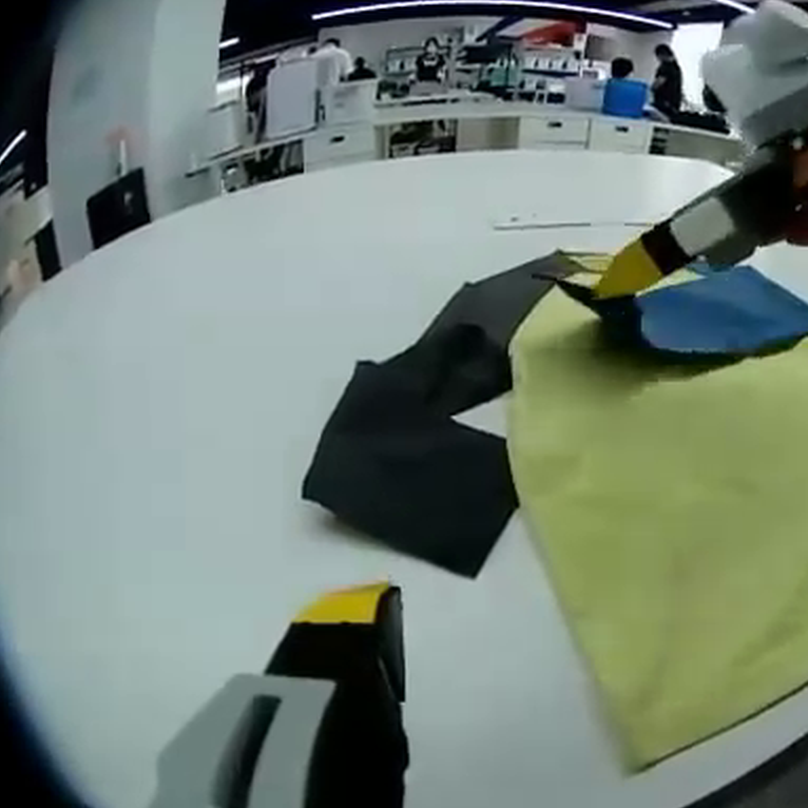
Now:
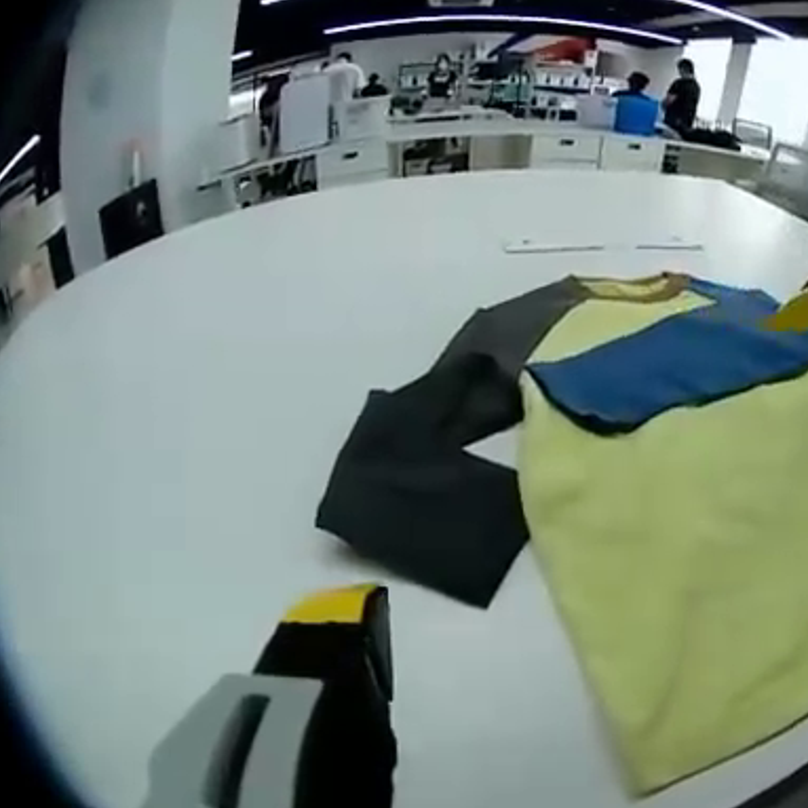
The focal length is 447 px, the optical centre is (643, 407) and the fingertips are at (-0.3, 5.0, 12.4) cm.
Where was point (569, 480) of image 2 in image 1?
[558, 450]
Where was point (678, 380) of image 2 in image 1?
[666, 351]
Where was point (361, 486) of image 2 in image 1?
[349, 457]
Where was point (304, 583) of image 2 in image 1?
[306, 575]
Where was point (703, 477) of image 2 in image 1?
[691, 446]
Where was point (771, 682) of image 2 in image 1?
[766, 651]
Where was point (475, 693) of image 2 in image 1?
[467, 666]
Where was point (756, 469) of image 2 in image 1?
[744, 438]
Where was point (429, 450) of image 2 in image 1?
[417, 420]
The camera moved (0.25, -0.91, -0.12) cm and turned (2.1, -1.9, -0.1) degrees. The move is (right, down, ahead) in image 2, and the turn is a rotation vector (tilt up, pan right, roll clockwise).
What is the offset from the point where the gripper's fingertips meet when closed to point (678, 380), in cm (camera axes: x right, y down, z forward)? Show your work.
Match in image 1: (666, 351)
Lens distortion: too large to triangulate
Estimated depth ~ 34.1 cm
Right of the camera = (x - centre x) * depth / focal length = (678 - 643) * 34.1 / 447 = 2.7 cm
Down from the camera = (y - centre y) * depth / focal length = (380 - 407) * 34.1 / 447 = -2.1 cm
From the fingertips = (right, down, depth) - fingertips = (2.7, -2.1, 34.1) - (-0.3, 5.0, 12.4) = (3.0, -7.1, 21.7) cm
Between the fingers? no
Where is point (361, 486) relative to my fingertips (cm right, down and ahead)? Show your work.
Match in image 1: (349, 457)
Lens distortion: too large to triangulate
Estimated depth ~ 21.6 cm
Right of the camera ~ -16.2 cm
Down from the camera ~ 4.5 cm
From the fingertips = (right, down, depth) - fingertips = (-16.2, 4.5, 21.6) - (-0.3, 5.0, 12.4) = (-15.9, -0.5, 9.2) cm
Between the fingers? no
